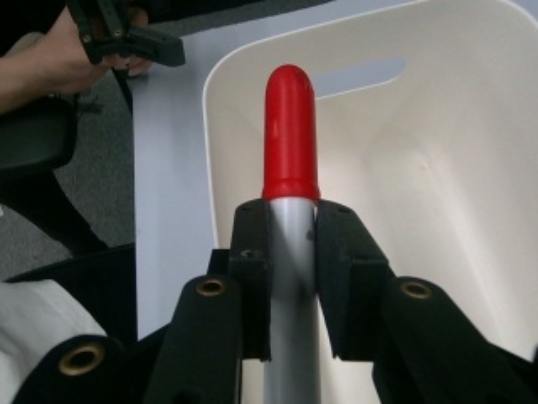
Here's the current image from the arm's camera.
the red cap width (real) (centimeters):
1.8
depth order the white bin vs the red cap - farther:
white bin
